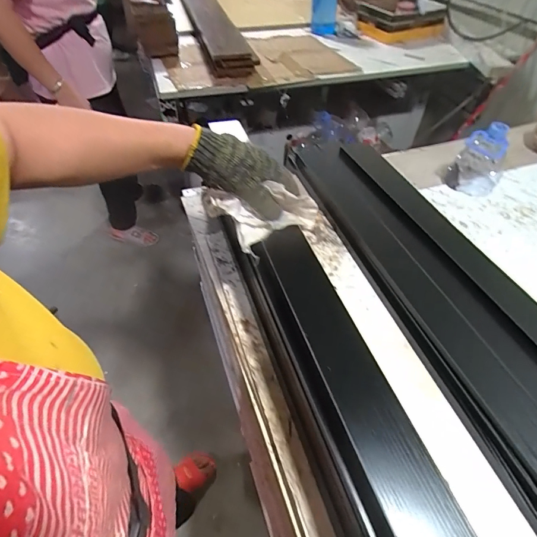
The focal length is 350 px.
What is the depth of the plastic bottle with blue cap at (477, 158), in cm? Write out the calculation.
Edge pixels: (505, 124), (461, 192)
Actual size: about 15.9 cm
Size in the image = sqrt((505 - 461)^2 + (192 - 124)^2) = 81 px
Depth = focal length * actual size / size in the image = 350 * 15.9 / 81 = 68.7 cm
